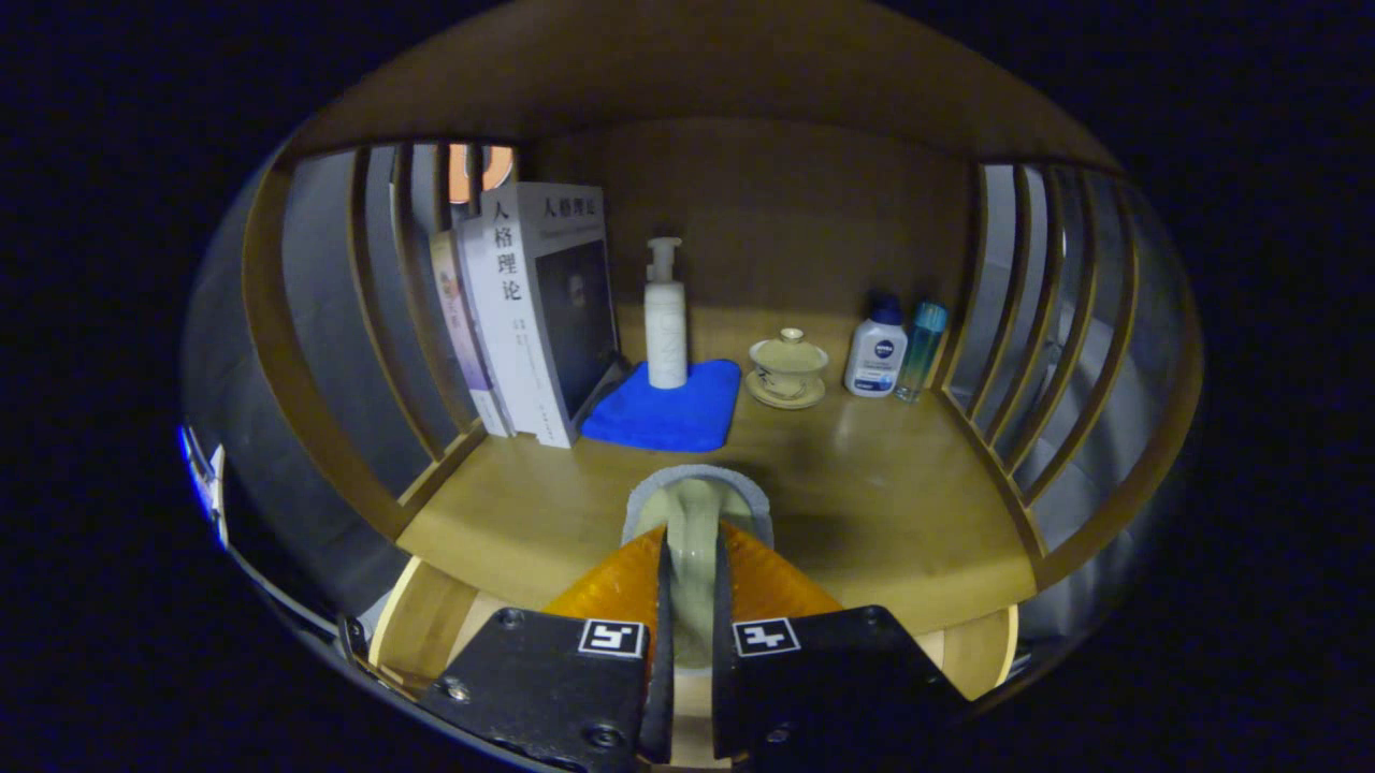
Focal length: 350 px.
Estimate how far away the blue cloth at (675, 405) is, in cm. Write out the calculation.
Actual size ~ 13.2 cm
Opposite edges: (595, 405), (734, 405)
Apparent size = 734 - 595 = 139 px
Distance from the camera = focal length * actual size / apparent size = 350 * 13.2 / 139 = 33.2 cm
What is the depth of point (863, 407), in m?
0.35
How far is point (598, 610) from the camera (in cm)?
7.4
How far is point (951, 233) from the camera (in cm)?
27.1
